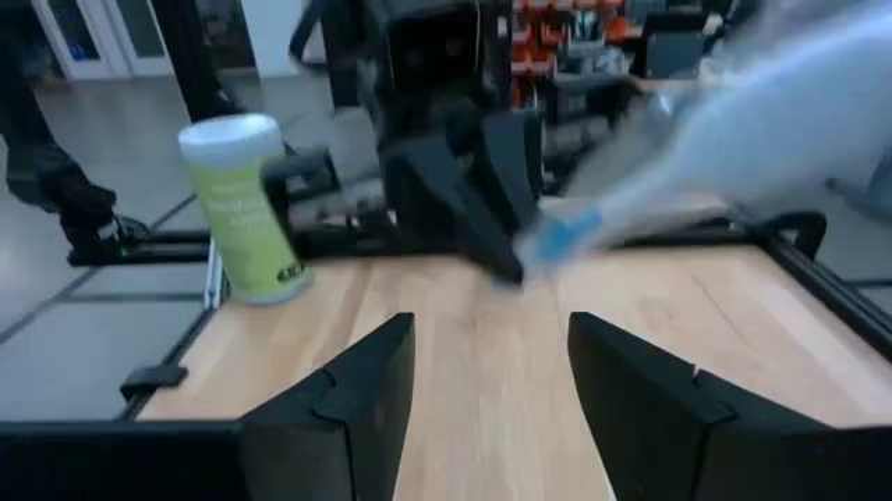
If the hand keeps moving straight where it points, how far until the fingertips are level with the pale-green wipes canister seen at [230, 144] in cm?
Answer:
37.4 centimeters
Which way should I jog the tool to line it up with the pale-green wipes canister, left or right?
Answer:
Left
